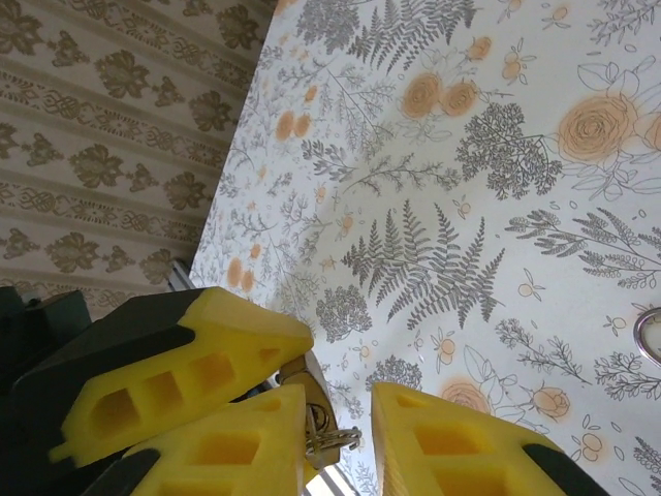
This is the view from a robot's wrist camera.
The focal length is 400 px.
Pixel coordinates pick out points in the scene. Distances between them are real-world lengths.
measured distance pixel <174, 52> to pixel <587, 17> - 0.564 metres
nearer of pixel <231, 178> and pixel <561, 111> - Pixel <561, 111>
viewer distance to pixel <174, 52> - 0.613 metres
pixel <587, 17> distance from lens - 0.251 metres
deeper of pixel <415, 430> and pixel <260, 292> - Pixel <260, 292>
